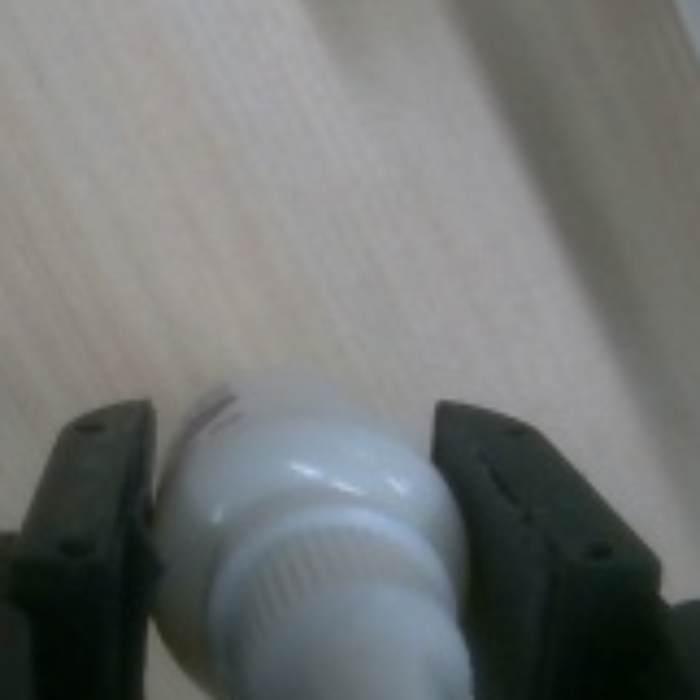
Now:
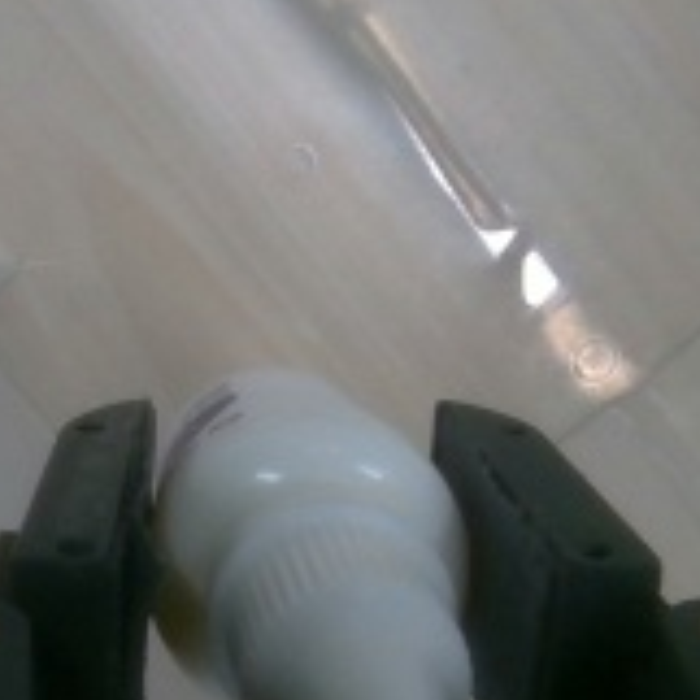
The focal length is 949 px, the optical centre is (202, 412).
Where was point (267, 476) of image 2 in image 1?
moved
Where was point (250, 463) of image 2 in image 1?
moved
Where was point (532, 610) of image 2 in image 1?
on the gripper
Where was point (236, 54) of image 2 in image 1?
out of view
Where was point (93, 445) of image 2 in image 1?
on the gripper
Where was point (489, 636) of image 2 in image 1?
on the gripper
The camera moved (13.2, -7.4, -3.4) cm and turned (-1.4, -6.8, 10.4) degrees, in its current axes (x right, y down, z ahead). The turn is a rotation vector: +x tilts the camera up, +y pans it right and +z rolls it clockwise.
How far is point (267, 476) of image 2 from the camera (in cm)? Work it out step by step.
Same point in image 1: it moved, so can't triangulate
Depth ≈ 8.7 cm
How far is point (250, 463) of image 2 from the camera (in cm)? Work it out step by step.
Same point in image 1: it moved, so can't triangulate
Depth ≈ 8.8 cm
